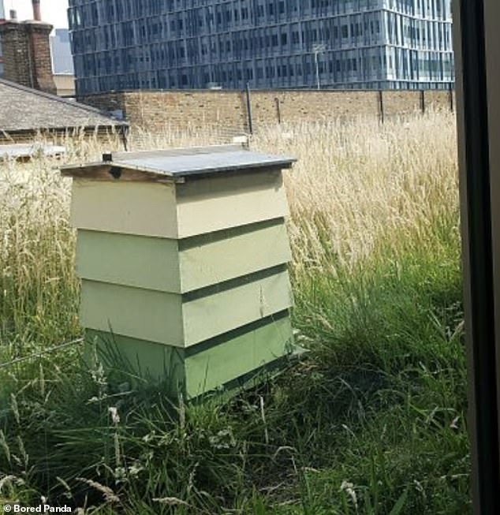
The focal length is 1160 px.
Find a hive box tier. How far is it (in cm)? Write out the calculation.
Pixel: (175, 201)
Edge pixels: (71, 204), (285, 199)
Apparent size = sqrt((285 - 71)^2 + (204 - 199)^2) = 214 px
Physical size ≈ 70.7 cm
Depth = focal length * physical size / apparent size = 1160 * 70.7 / 214 = 383.2 cm
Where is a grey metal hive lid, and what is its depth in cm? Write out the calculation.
Pixel: (191, 161)
Edge pixels: (61, 169), (295, 159)
Apparent size = sqrt((295 - 61)^2 + (169 - 159)^2) = 234 px
Physical size ≈ 76.2 cm
Depth = focal length * physical size / apparent size = 1160 * 76.2 / 234 = 377.7 cm
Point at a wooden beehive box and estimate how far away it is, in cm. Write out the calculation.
Pixel: (185, 261)
Edge pixels: (145, 152), (228, 382)
Apparent size = sqrt((228 - 145)^2 + (382 - 152)^2) = 245 px
Physical size ≈ 81.1 cm
Depth = focal length * physical size / apparent size = 1160 * 81.1 / 245 = 384.0 cm
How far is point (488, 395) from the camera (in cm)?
301.7
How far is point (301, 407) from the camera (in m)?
3.681
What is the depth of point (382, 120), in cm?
372.1
